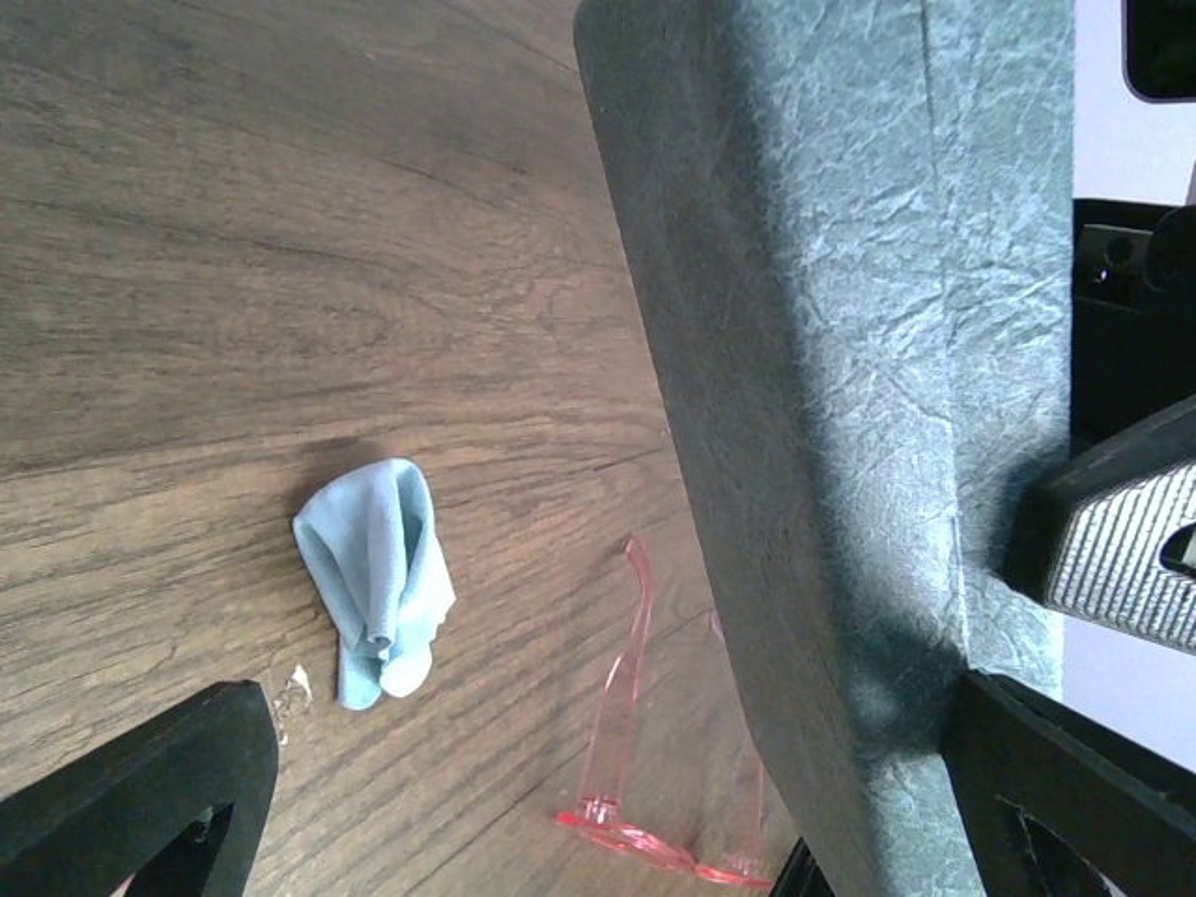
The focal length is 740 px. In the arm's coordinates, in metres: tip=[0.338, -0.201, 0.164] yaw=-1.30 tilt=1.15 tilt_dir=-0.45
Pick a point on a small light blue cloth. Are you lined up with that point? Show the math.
Small light blue cloth: pixel (370, 552)
Spot straight below the gripper: (85, 712)
Error right in the picture ≈ 0.061 m
Error up in the picture ≈ 0.046 m
Picture right, in the arm's axes = (cos(yaw), sin(yaw)) = (cos(-1.30), sin(-1.30)) = (0.267, -0.964)
Picture up, in the arm's axes = (-sin(yaw), cos(yaw)) = (0.964, 0.267)
Move = error right × picture right + error up × picture up = 0.061 × (0.267, -0.964) + 0.046 × (0.964, 0.267) = (0.061, -0.047) m
New position = tip + move = (0.338, -0.201) + (0.061, -0.047) = (0.399, -0.248) m
Length of the move = √(0.061² + (-0.047)²) = 0.077 m
Lined up (within 0.02 m)? 0.077 ≥ 0.02, so no
